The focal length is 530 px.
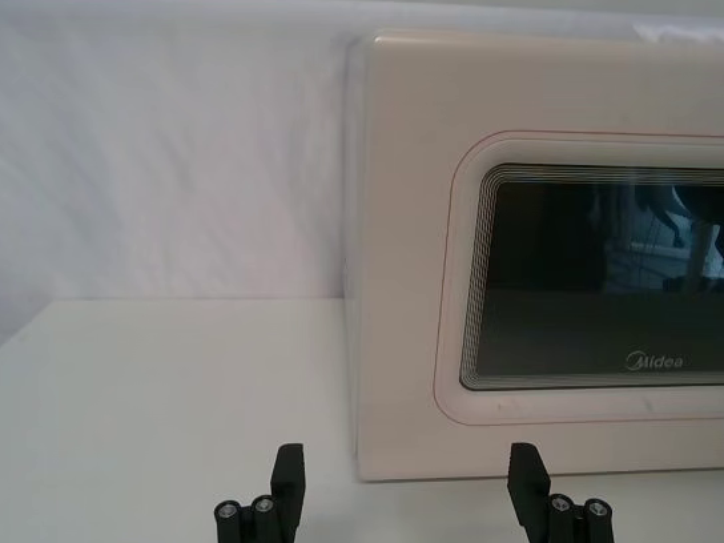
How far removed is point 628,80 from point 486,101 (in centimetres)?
6.2

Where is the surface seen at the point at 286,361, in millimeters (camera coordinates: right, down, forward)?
(-66, 79, 464)

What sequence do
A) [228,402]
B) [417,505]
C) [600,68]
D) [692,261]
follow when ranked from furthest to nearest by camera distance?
[228,402] → [417,505] → [692,261] → [600,68]

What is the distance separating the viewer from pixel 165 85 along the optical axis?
487 millimetres

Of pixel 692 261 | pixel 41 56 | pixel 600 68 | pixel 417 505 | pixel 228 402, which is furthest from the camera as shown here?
pixel 41 56

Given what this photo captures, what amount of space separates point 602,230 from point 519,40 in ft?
0.33

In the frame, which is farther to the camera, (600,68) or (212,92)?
(212,92)

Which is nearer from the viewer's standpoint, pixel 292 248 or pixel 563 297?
pixel 563 297

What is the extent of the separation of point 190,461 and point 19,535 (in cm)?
9.8

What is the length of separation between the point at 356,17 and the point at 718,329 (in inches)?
15.02

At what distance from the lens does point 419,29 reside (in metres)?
0.21

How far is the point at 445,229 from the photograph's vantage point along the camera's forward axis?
24.1 centimetres

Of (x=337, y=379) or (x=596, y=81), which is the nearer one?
(x=596, y=81)

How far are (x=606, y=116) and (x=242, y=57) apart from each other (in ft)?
1.17

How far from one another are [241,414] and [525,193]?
0.878ft

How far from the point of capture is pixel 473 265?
0.829ft

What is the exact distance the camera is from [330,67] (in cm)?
49.1

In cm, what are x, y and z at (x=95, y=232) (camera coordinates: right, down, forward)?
(-26.7, -3.9, 53.5)

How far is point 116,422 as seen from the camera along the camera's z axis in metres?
0.38

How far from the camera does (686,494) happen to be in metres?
0.31

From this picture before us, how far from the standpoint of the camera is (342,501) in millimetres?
318

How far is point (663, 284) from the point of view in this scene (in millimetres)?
268

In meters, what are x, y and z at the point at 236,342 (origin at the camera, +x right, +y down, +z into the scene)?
(-0.115, 0.066, 0.489)
